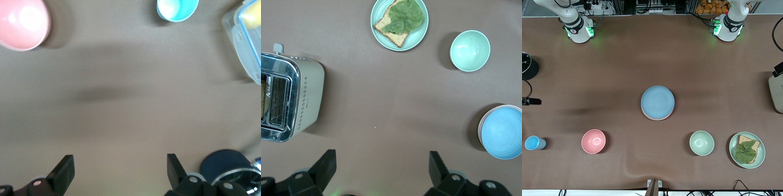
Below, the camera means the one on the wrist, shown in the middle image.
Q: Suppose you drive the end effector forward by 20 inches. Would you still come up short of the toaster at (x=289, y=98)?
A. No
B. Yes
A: A. No
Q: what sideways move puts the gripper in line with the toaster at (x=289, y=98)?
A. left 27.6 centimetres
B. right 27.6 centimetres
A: A. left 27.6 centimetres
